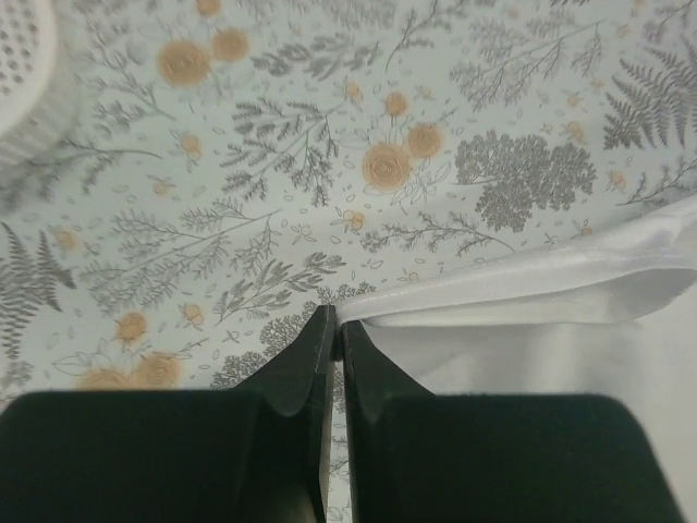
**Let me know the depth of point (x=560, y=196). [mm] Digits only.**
371

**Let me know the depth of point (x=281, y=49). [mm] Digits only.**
349

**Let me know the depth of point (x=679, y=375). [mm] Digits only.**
250

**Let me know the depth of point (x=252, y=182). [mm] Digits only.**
337

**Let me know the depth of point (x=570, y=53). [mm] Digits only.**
385

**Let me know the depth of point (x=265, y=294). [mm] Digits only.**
331

